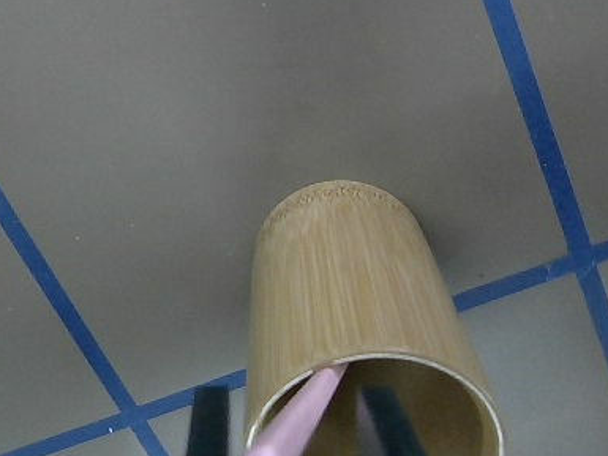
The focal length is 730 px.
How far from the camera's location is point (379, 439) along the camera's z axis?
0.456ft

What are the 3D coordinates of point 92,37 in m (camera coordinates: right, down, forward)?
(-0.089, -0.080, 0.298)

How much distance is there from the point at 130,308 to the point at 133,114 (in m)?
0.100

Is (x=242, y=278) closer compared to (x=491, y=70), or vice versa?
(x=491, y=70)

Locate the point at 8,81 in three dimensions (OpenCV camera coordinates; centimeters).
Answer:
(-12.8, -6.3, 30.5)

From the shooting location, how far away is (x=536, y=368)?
379mm

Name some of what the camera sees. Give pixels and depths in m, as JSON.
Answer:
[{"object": "tan wooden cylinder", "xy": [362, 280], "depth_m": 0.255}, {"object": "pale pink chopstick", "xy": [286, 436], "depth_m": 0.183}]

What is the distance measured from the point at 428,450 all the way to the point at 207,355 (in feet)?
0.445

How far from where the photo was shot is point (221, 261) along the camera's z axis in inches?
13.67

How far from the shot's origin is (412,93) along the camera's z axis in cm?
31.4

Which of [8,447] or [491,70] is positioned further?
[8,447]

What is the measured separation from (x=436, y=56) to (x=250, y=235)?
115 millimetres

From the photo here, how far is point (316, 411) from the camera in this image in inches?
8.20

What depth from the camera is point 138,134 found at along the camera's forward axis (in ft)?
1.044

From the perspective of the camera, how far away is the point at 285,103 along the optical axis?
0.314 m

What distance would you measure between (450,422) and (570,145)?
13.5 cm

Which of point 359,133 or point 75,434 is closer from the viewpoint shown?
point 359,133

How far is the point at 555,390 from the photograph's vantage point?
386mm
